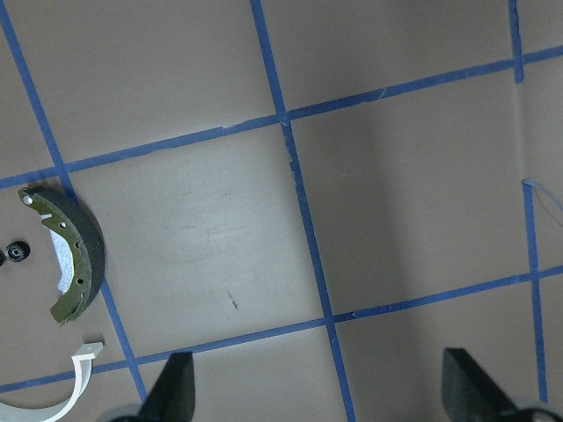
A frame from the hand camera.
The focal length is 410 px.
- Would moving the gripper 21 cm in its pointing direction leave it still before the small dark bearing gear @ (18,251)? Reply YES or NO.
- YES
- what's the side-to-side gap from the fingers to the small dark bearing gear @ (18,251)
Use a full sentence.
- I need to move sideways to line up with the small dark bearing gear @ (18,251), and the move is 30.2 cm left.
